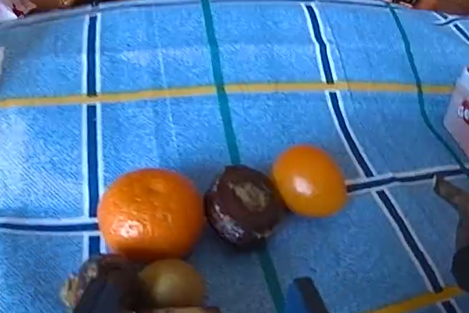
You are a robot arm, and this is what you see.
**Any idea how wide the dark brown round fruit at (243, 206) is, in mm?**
35

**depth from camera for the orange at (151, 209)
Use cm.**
17

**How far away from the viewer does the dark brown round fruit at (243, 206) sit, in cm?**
19

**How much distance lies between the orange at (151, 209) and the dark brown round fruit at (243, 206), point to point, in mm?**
43

